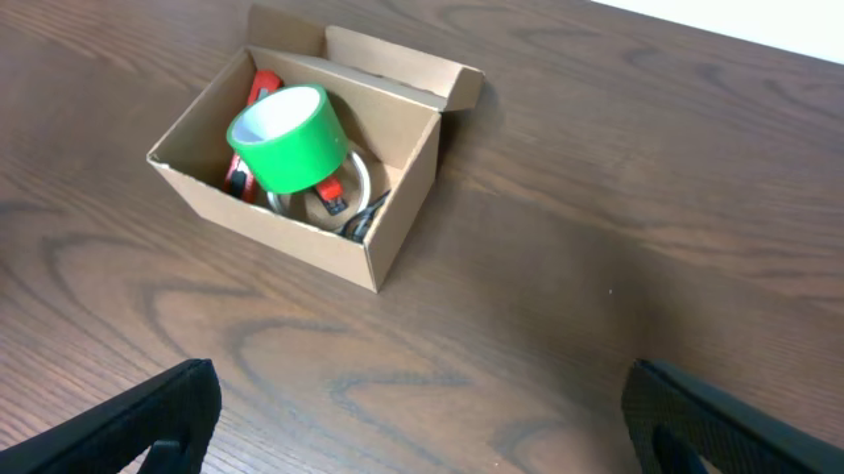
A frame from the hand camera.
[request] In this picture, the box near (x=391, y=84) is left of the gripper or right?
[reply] left
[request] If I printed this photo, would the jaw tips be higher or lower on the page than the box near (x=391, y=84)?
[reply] lower
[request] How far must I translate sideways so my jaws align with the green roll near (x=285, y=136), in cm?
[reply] 10.1 cm left
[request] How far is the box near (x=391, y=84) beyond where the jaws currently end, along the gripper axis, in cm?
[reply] approx. 31.4 cm
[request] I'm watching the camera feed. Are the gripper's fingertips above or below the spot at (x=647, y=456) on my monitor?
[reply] above
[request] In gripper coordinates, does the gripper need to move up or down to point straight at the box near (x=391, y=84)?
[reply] up
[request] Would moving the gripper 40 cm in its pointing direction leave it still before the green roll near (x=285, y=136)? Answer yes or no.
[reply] no
